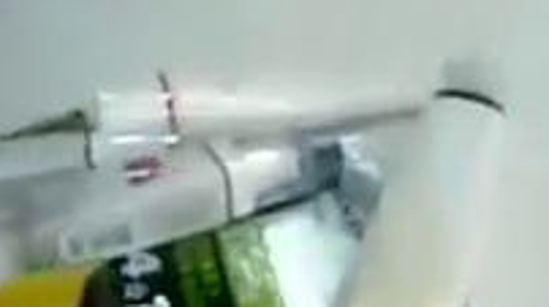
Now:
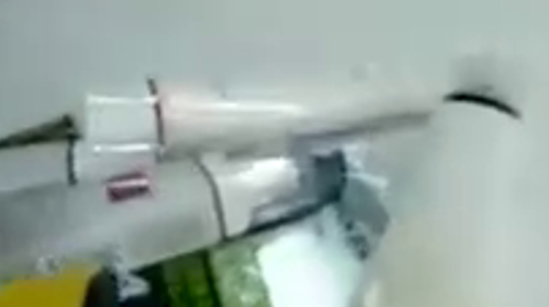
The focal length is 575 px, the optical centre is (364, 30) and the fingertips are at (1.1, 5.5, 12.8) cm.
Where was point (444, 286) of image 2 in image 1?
[434, 266]
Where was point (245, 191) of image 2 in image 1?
[252, 176]
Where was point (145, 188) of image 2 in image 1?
[156, 174]
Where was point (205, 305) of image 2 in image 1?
[212, 279]
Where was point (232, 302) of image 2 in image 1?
[238, 277]
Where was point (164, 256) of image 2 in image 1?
[175, 235]
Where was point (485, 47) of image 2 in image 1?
[473, 48]
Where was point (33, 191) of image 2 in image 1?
[54, 175]
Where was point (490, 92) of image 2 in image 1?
[478, 89]
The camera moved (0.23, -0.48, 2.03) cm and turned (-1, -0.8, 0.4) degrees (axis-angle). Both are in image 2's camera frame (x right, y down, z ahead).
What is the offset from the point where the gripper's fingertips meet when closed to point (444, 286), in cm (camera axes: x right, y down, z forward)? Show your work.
Match in image 1: (434, 266)
Lens distortion: too large to triangulate
Depth by eye ≈ 16.2 cm
Right of the camera ≈ 2.4 cm
Down from the camera ≈ 7.8 cm
Offset = (right, down, depth) − fingertips = (2.4, 7.8, 16.2) − (1.1, 5.5, 12.8) = (1.3, 2.3, 3.4) cm
If I closed now, would that point be between the fingertips? no
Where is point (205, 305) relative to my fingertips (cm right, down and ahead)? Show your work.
Match in image 1: (212, 279)
Lens distortion: too large to triangulate
Depth by eye ≈ 17.3 cm
Right of the camera ≈ -5.4 cm
Down from the camera ≈ 9.3 cm
Offset = (right, down, depth) − fingertips = (-5.4, 9.3, 17.3) − (1.1, 5.5, 12.8) = (-6.5, 3.8, 4.5) cm
If I closed now, would that point be between the fingertips? no
